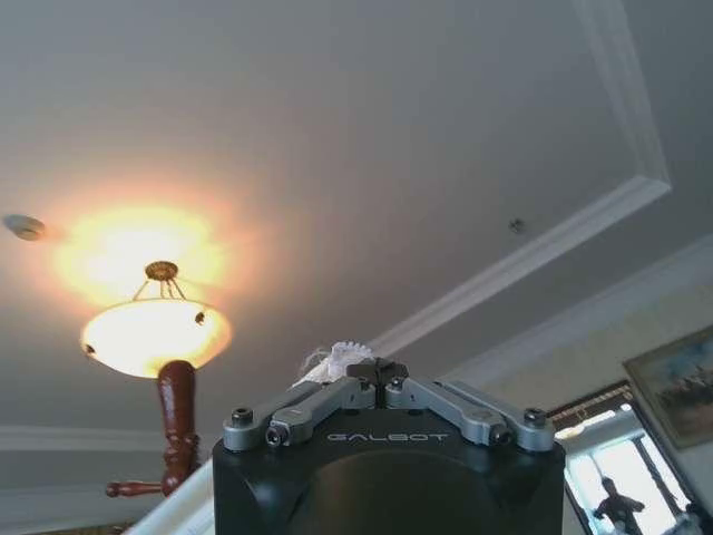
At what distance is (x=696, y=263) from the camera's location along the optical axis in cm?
281.9

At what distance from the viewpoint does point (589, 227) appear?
2.35m

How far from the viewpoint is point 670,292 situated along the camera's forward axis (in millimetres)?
2905

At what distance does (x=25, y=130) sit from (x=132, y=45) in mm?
451

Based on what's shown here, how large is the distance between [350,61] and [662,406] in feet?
9.86

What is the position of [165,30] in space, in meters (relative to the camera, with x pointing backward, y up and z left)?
(-1.210, 0.672, 0.521)

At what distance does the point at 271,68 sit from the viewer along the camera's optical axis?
1361 mm

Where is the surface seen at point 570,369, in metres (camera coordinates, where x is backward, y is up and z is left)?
(-3.180, -0.723, -1.605)

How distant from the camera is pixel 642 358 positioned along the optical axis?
2960 mm

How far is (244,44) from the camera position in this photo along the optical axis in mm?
1286

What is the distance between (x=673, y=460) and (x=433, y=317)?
72.65 inches

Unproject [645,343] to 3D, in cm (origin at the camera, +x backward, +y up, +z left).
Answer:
(-296.6, -50.1, -201.2)

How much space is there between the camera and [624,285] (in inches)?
117.76

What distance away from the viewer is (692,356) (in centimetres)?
281.7

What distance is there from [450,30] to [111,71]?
1040mm

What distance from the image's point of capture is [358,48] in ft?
4.49

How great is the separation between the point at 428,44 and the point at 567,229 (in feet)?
4.76
